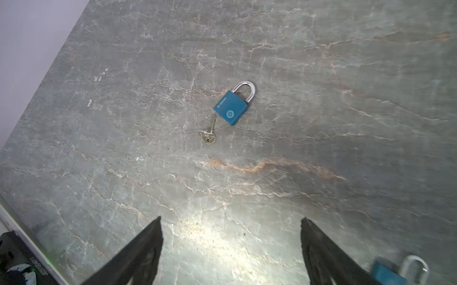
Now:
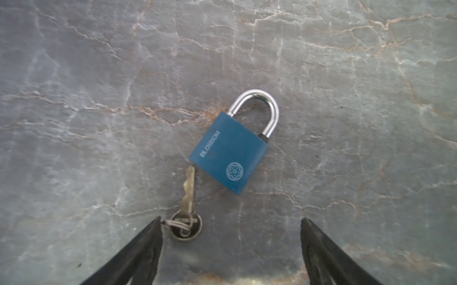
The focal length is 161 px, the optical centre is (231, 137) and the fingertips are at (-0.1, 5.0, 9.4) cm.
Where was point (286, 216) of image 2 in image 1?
[254, 140]
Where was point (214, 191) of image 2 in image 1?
[222, 126]
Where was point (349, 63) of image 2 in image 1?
[301, 67]
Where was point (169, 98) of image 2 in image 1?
[208, 85]
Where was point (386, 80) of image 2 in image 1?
[322, 76]
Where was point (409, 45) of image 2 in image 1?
[342, 56]
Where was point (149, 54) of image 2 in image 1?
[203, 67]
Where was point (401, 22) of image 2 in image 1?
[339, 43]
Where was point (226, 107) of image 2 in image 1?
[231, 89]
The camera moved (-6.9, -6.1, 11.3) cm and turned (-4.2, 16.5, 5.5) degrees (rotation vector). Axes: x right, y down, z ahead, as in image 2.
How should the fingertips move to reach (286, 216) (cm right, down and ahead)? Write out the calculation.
In image 1: (254, 140)
Lens distortion: small
Corrected for the turn = (254, 140) rotated by (4.2, -16.5, -5.5) degrees = (207, 128)
Parallax in y = 128 - 216 = -88 px
Pixels from centre = 128 - 137 = -9 px
Depth = (focal length * move down - pixels from centre * move ahead) / parallax = (161 * (-6.1) - (-9) * 11.3) / (-88) = (-982.1 - (-101.7)) / (-88) = -880.4 / (-88) = 10.0 cm
Right of the camera: about 3.4 cm
Down from the camera: about 4.6 cm
Offset = (right, down, depth) - fingertips = (3.4, 4.6, 10.0) - (-0.1, 5.0, 9.4) = (3.5, -0.4, 0.6) cm
If I closed now, would that point be between the fingertips? maybe
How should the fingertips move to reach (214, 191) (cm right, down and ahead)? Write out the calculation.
In image 1: (222, 126)
Lens distortion: small
Corrected for the turn = (222, 126) rotated by (4.2, -16.5, -5.5) degrees = (171, 116)
Parallax in y = 116 - 191 = -75 px
Pixels from centre = 116 - 137 = -21 px
Depth = (focal length * move down - pixels from centre * move ahead) / parallax = (161 * (-6.1) - (-21) * 11.3) / (-75) = (-982.1 - (-237.3)) / (-75) = -744.8 / (-75) = 9.9 cm
Right of the camera: about -1.1 cm
Down from the camera: about 3.1 cm
Offset = (right, down, depth) - fingertips = (-1.1, 3.1, 9.9) - (-0.1, 5.0, 9.4) = (-1.0, -1.9, 0.5) cm
If I closed now, would that point be between the fingertips? maybe
